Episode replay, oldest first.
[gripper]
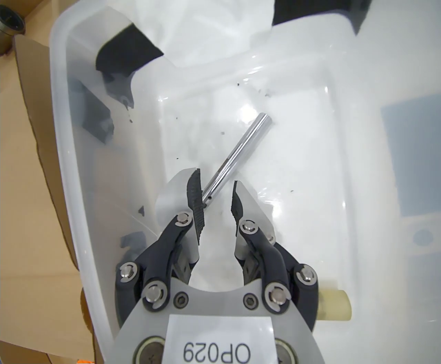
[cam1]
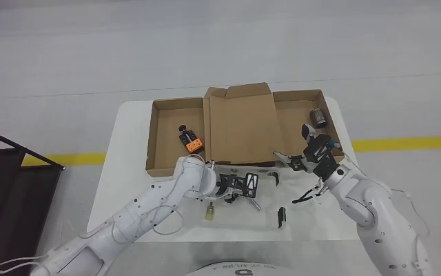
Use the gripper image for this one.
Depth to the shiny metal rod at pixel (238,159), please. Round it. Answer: About 0.16 m.
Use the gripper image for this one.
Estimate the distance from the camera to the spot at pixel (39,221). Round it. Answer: About 0.16 m.
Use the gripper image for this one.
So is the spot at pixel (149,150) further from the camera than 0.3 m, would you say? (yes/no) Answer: No.
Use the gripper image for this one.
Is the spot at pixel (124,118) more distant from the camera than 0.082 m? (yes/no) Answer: Yes.
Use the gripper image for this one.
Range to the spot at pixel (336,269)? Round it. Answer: About 0.15 m.
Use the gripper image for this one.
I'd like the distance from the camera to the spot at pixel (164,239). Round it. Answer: About 0.08 m.
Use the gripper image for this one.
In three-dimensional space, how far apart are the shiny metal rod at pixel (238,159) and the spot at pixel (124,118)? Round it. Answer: About 0.11 m.
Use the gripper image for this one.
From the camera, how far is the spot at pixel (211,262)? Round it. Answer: About 0.17 m.
